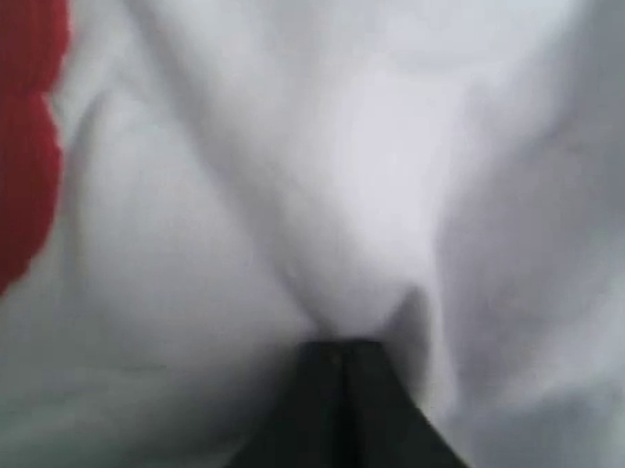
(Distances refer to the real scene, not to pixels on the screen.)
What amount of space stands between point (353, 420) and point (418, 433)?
0.036 ft

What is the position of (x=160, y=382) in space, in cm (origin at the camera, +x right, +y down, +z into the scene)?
(-2.5, 2.5, 11.6)

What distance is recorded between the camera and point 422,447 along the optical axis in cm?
8.4

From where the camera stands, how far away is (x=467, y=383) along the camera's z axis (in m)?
0.124

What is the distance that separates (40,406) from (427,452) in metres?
0.066

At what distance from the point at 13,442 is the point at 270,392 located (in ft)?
0.137

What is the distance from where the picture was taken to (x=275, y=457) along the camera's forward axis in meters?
0.082

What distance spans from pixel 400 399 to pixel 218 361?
0.115ft

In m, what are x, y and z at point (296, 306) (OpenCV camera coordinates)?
(-0.003, 0.012, 0.117)

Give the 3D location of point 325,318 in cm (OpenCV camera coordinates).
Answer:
(0.2, 1.5, 11.8)

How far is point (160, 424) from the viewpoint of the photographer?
11.7cm

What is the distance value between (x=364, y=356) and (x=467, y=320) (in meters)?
0.025

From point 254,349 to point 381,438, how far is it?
37 mm

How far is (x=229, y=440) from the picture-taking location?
0.120m

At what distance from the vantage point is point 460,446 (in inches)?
4.94

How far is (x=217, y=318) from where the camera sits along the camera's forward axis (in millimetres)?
115

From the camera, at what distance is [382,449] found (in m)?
0.083

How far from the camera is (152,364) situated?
0.380 feet
